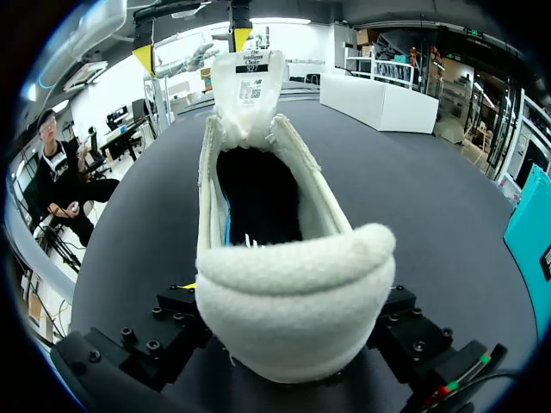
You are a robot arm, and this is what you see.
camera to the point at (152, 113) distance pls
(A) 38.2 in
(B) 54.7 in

B

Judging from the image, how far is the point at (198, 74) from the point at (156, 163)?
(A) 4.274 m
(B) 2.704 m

A

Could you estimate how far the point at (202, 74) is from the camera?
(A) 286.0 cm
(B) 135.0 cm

A

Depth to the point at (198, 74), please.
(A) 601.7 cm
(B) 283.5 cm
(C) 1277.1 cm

B

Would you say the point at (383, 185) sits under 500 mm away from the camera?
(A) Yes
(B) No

A

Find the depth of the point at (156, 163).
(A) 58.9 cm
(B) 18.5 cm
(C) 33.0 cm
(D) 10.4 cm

C

